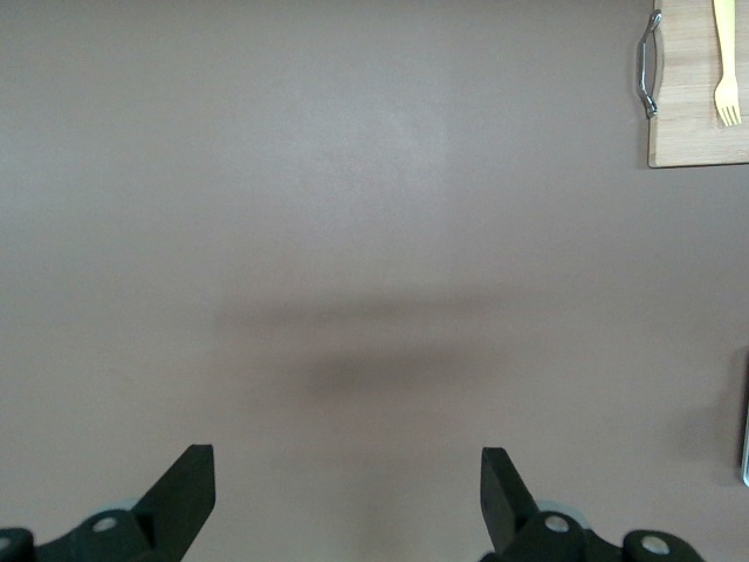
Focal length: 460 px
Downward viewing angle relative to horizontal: 81 deg
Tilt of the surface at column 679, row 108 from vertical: 87 deg
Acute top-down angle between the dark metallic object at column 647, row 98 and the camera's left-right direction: 86 deg
